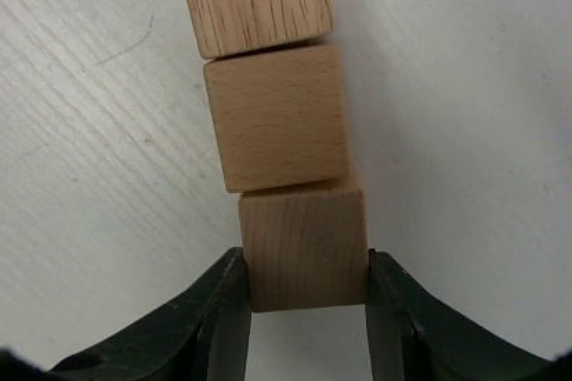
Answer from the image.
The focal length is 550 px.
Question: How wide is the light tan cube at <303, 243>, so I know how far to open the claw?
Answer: approx. 29 millimetres

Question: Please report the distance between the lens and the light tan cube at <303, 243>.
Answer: approx. 130 millimetres

